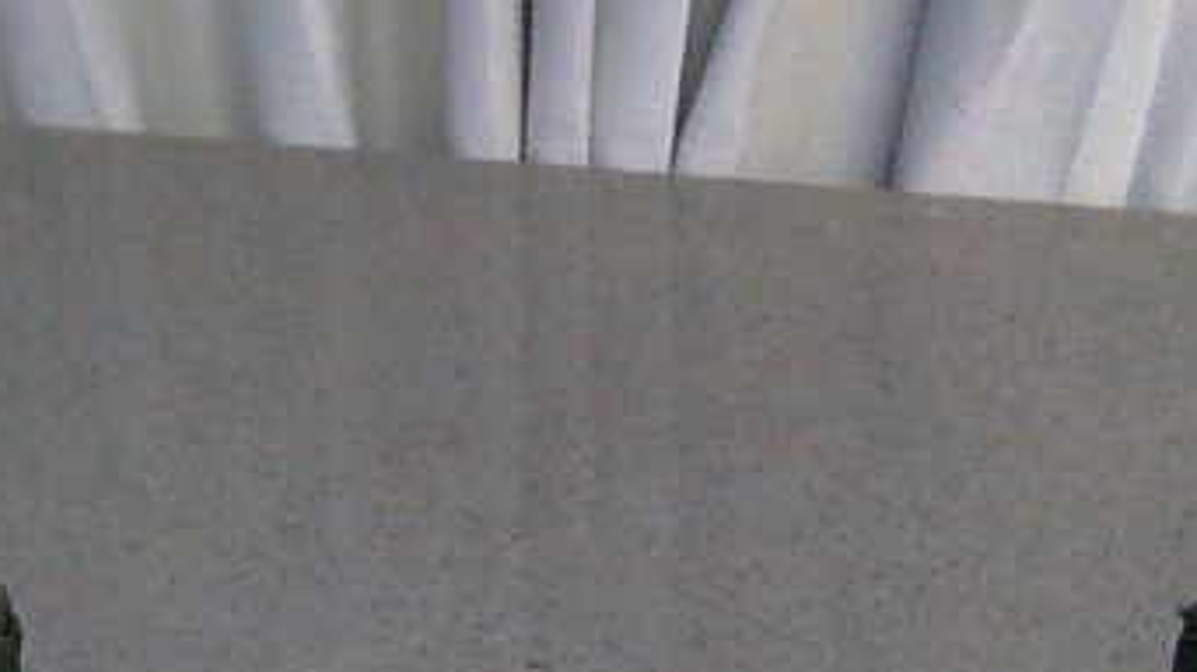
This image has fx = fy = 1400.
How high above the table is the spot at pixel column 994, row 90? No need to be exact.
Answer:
6 cm
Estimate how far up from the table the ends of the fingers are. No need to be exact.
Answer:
23 cm
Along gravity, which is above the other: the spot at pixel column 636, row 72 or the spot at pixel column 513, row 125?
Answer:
the spot at pixel column 636, row 72
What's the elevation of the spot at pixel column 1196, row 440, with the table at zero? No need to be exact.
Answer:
0 cm
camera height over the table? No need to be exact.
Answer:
30 cm
